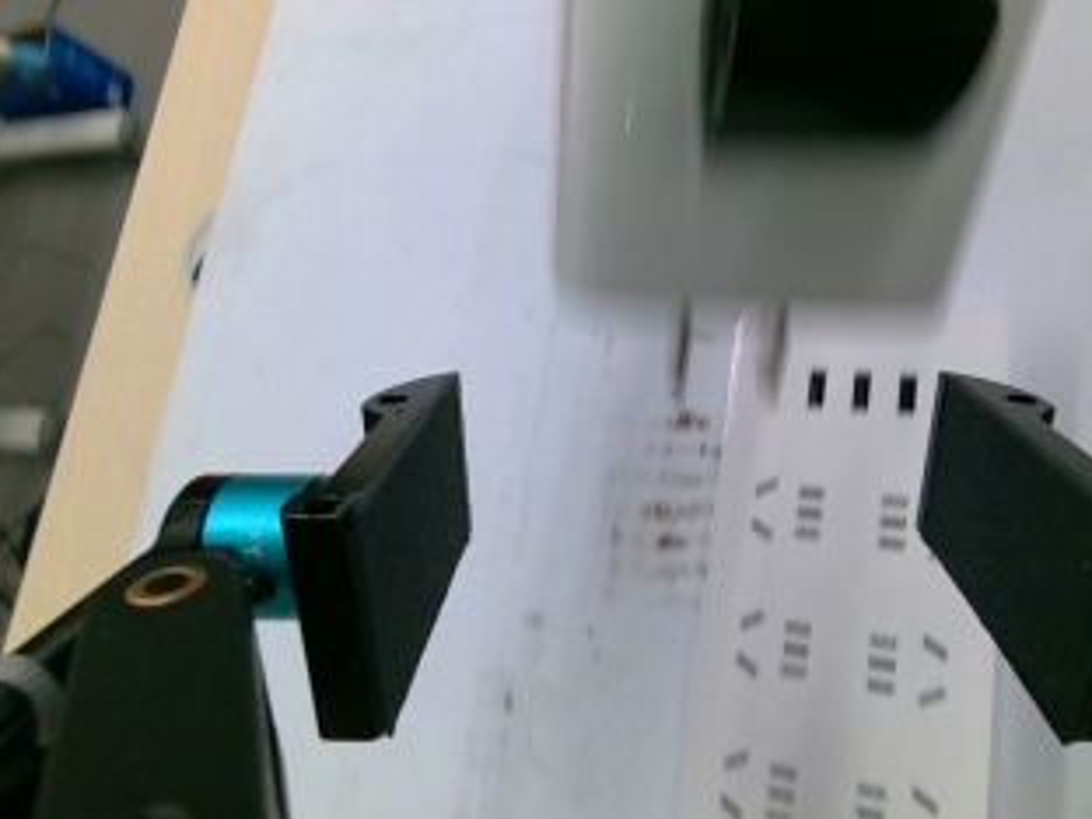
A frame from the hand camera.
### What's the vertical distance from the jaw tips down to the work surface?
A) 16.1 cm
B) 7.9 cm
A) 16.1 cm

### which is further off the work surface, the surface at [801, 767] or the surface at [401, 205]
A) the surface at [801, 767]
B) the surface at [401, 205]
A) the surface at [801, 767]

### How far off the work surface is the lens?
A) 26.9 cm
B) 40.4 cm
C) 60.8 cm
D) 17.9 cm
A) 26.9 cm

